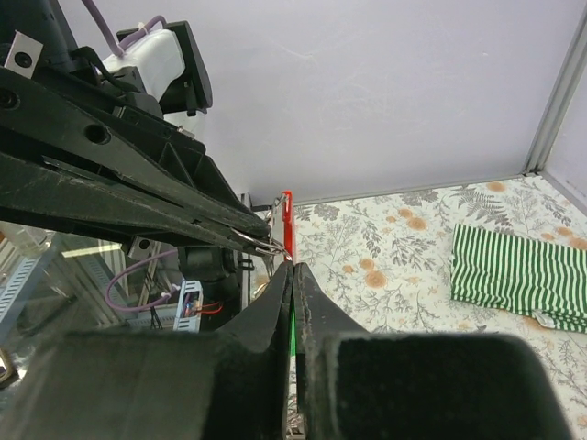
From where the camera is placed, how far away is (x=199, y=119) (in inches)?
20.65

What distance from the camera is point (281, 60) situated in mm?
698

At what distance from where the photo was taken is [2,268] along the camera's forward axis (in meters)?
0.765

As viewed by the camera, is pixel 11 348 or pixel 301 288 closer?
pixel 301 288

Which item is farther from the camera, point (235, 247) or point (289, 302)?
point (235, 247)

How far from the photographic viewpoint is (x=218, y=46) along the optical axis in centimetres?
67.1

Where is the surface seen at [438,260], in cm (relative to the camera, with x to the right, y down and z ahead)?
(27.0, 7.0, 68.0)

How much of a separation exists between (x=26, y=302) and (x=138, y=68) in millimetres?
596

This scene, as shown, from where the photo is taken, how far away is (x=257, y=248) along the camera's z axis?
0.150 metres

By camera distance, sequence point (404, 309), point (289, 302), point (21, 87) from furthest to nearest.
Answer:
point (404, 309) > point (21, 87) > point (289, 302)

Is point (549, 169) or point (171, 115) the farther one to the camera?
point (549, 169)

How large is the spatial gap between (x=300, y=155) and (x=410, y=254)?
33.6cm

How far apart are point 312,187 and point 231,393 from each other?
874 millimetres

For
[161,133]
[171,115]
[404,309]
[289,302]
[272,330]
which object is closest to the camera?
[272,330]

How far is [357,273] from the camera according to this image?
0.674 m

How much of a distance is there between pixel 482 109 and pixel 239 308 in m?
0.681

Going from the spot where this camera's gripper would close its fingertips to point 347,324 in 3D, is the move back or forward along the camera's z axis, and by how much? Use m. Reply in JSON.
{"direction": "back", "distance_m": 0.067}

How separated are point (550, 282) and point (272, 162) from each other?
0.596 m

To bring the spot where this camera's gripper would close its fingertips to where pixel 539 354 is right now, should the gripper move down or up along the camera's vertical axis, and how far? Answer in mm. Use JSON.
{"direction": "down", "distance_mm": 175}

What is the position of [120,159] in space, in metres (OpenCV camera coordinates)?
(-0.072, -0.027, 0.146)

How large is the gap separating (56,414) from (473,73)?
88.1 cm

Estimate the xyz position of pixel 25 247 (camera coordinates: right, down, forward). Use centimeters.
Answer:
(-58.7, 5.0, 76.8)

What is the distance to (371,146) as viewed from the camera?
2.752 ft

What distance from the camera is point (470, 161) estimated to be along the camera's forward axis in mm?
891

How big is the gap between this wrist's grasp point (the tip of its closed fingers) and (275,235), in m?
0.019

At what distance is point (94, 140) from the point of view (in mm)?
147

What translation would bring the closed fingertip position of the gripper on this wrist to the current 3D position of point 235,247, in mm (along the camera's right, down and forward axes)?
(-25, -9, 1)
